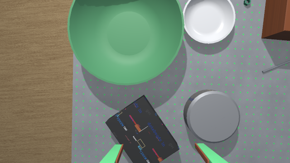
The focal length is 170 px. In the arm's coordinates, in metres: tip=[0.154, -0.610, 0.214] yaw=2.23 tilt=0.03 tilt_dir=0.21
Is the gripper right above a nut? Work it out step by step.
Nut: at (246, 3)
Going straight down, the gripper lands at: (155, 116)
Offset right in the image ≈ 0.160 m
Offset up in the image ≈ 0.187 m
Image right, in the arm's axes = (cos(yaw), sin(yaw)) = (cos(2.23), sin(2.23)) = (-0.612, 0.790)
Image up, in the arm's axes = (-sin(yaw), cos(yaw)) = (-0.790, -0.612)
Move = offset right × image right + offset up × image up = 0.160 × (-0.612, 0.790) + 0.187 × (-0.790, -0.612) = (-0.246, 0.012) m
Goal = tip + move = (0.154, -0.610) + (-0.246, 0.012) = (-0.092, -0.598) m
Distance to move = √((-0.246)² + 0.012²) = 0.246 m
Lined up (within 0.02 m)? 0.246 ≥ 0.02, so no
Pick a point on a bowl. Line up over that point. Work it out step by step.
Bowl: at (125, 37)
Going straight down, the gripper lands at: (155, 116)
Offset right in the image ≈ -0.049 m
Offset up in the image ≈ 0.134 m
Image right, in the arm's axes = (cos(yaw), sin(yaw)) = (cos(2.23), sin(2.23)) = (-0.612, 0.790)
Image up, in the arm's axes = (-sin(yaw), cos(yaw)) = (-0.790, -0.612)
Move = offset right × image right + offset up × image up = -0.049 × (-0.612, 0.790) + 0.134 × (-0.790, -0.612) = (-0.076, -0.121) m
Goal = tip + move = (0.154, -0.610) + (-0.076, -0.121) = (0.078, -0.731) m
Distance to move = √((-0.076)² + (-0.121)²) = 0.143 m
Lined up already (within 0.02 m)? 0.143 ≥ 0.02, so no
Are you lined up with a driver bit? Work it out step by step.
Driver bit: at (276, 66)
Going straight down, the gripper lands at: (155, 116)
Offset right in the image ≈ 0.212 m
Offset up in the image ≈ 0.079 m
Image right, in the arm's axes = (cos(yaw), sin(yaw)) = (cos(2.23), sin(2.23)) = (-0.612, 0.790)
Image up, in the arm's axes = (-sin(yaw), cos(yaw)) = (-0.790, -0.612)
Move = offset right × image right + offset up × image up = 0.212 × (-0.612, 0.790) + 0.079 × (-0.790, -0.612) = (-0.192, 0.119) m
Goal = tip + move = (0.154, -0.610) + (-0.192, 0.119) = (-0.038, -0.491) m
Distance to move = √((-0.192)² + 0.119²) = 0.226 m
Lined up (within 0.02 m)? 0.226 ≥ 0.02, so no
